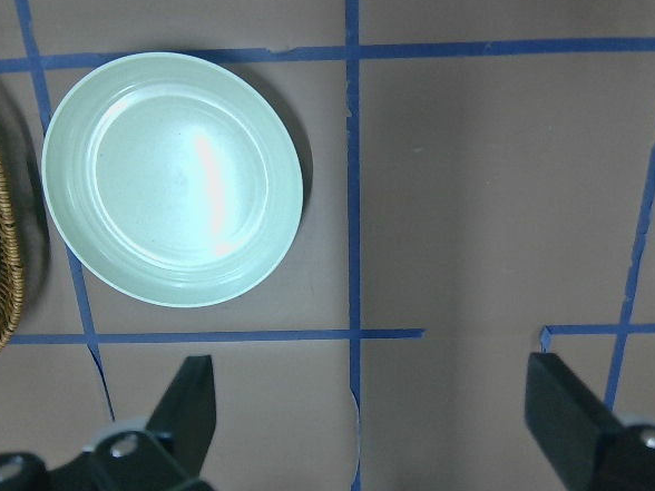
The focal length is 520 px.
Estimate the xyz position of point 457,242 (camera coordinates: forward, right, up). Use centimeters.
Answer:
(43.2, 10.8, 0.3)

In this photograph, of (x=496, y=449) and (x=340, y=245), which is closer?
(x=340, y=245)

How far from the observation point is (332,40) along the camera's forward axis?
37.9 centimetres

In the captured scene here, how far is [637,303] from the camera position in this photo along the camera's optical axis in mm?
450

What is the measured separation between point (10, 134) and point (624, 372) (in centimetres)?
56.4

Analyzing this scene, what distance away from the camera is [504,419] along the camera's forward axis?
496mm

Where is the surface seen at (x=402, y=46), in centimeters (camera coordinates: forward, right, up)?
(38.0, 5.5, 14.6)

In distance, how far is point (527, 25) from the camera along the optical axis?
373mm

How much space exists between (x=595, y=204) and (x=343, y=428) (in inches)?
11.89

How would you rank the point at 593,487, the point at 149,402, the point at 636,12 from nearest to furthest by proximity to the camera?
the point at 593,487 < the point at 636,12 < the point at 149,402

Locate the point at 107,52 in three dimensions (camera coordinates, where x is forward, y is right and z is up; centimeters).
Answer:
(38.5, -16.3, 14.3)

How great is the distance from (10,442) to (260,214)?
0.357 m

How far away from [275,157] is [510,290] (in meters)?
0.229

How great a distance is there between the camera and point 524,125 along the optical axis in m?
0.398

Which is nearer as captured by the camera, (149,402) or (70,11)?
(70,11)

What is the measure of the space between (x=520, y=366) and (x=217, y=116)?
0.342m

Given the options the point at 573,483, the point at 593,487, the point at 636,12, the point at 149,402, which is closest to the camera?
the point at 593,487

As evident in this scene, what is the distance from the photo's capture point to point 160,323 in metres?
0.464

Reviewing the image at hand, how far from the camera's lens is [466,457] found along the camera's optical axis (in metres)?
0.512

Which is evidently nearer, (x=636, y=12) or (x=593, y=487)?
(x=593, y=487)

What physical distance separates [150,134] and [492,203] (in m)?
0.274

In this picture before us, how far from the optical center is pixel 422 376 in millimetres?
480

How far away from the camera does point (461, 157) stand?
1.336 feet
